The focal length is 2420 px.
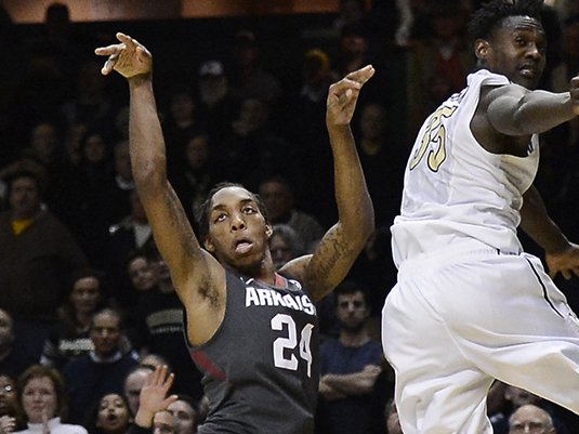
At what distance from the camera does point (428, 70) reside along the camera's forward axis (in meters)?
18.5

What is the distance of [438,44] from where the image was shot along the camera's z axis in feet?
60.6

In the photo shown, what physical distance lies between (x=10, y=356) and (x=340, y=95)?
6.94 m

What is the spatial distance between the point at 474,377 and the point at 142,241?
865 centimetres

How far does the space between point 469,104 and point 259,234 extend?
3.19 ft

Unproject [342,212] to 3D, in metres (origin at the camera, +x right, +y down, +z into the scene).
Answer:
(0.21, -0.02, 9.46)

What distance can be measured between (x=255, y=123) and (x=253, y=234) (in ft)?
30.2

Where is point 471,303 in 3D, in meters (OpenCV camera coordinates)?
(0.64, 0.31, 8.57)

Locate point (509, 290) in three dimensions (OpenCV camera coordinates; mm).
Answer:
(781, 261, 8584)

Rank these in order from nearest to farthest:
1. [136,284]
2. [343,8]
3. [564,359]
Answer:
1. [564,359]
2. [136,284]
3. [343,8]

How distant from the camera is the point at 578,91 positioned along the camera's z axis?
7682mm

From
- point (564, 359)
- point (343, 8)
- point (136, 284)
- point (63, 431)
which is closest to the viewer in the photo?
point (564, 359)

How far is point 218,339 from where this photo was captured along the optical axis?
8.77 meters

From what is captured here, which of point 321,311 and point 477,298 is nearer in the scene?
point 477,298

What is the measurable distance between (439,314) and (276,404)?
2.20 feet

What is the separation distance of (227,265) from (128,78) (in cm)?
85

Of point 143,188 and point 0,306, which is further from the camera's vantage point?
point 0,306

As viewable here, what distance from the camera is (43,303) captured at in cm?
1688

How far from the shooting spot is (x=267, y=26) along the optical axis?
20574 mm

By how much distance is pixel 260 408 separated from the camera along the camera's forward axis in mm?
8673

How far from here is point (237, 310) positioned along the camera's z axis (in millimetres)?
8856

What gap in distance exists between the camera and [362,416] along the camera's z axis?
14.1 metres
